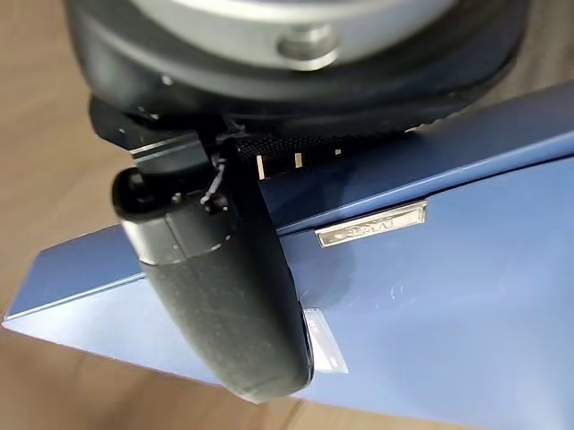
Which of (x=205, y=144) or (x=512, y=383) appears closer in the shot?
(x=205, y=144)

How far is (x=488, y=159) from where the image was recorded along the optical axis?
8.7cm

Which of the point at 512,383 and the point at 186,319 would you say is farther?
the point at 512,383

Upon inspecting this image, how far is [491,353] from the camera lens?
0.480ft

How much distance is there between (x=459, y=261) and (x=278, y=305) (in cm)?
8.0

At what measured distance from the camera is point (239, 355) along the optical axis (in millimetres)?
74

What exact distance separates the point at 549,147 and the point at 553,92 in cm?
2.9

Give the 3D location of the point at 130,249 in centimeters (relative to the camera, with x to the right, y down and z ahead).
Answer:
(-7.1, 1.2, 12.6)

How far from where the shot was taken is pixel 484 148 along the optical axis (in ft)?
0.29

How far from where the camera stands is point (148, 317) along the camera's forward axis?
0.399ft

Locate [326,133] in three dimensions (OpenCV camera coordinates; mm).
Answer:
(10, -21, 65)

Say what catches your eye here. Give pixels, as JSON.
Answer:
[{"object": "blue cover", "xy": [430, 295]}]

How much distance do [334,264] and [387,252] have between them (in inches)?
0.85

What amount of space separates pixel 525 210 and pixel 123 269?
0.500 ft

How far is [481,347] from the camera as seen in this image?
0.14 m

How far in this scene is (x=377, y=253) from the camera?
10.8 centimetres

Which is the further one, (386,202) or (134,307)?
(134,307)

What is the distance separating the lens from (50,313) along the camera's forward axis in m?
0.12
